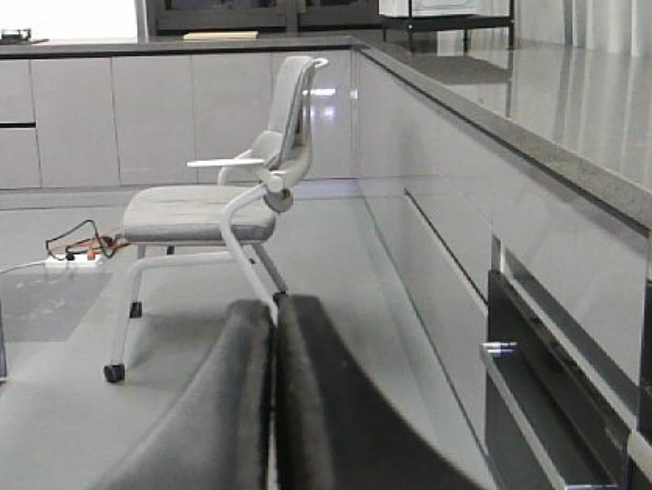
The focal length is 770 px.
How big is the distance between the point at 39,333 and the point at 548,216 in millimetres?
1713

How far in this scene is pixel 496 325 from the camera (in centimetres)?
139.3

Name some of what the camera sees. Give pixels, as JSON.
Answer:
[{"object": "chair", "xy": [212, 214]}]

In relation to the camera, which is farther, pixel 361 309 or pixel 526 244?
pixel 361 309

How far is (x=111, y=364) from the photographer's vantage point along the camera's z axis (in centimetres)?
207.5

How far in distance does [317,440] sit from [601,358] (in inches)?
37.76

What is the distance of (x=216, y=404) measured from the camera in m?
0.09

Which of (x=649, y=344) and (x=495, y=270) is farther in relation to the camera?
(x=495, y=270)

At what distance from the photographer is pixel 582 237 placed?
0.98 metres

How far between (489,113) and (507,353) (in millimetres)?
396

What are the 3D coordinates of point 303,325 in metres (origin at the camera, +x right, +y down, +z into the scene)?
(-0.003, 0.011, 0.110)

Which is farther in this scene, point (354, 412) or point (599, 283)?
point (599, 283)

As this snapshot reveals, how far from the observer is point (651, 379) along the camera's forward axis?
0.84m

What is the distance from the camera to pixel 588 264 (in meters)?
0.97

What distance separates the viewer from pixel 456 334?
1.78 metres

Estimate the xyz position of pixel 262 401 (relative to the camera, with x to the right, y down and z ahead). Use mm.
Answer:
(-8, 19, 94)

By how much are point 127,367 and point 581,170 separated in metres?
1.50

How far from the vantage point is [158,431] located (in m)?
0.09
